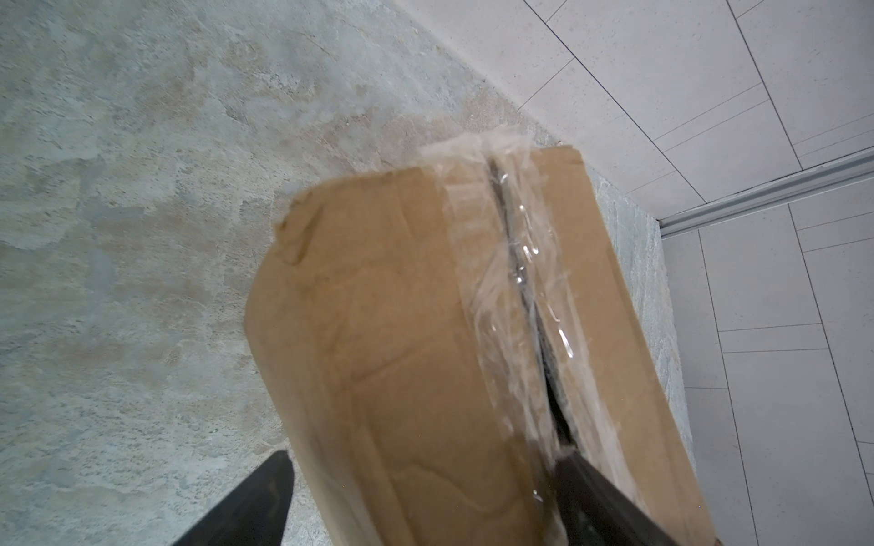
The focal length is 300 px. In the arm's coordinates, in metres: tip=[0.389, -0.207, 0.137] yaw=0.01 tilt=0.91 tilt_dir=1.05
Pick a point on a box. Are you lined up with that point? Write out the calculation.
Box: at (441, 319)
Where the gripper would land if it went straight down: (419, 467)
Error right in the image: about -0.011 m (measured in the arm's xy plane; from this camera angle, the point appears right of the landing spot)
Error up in the image: about 0.038 m
Image right, in the arm's axes = (cos(yaw), sin(yaw)) = (cos(0.01), sin(0.01)) = (1.000, 0.010)
Image up, in the arm's axes = (-sin(yaw), cos(yaw)) = (-0.010, 1.000)
Move = error right * image right + error up * image up = -0.011 * (1.000, 0.010) + 0.038 * (-0.010, 1.000) = (-0.011, 0.038) m
Goal = tip + move = (0.389, -0.207) + (-0.011, 0.038) = (0.378, -0.169) m
Distance to move = sqrt((-0.011)^2 + 0.038^2) = 0.040 m
Lined up (within 0.02 m)? 0.040 >= 0.02, so no
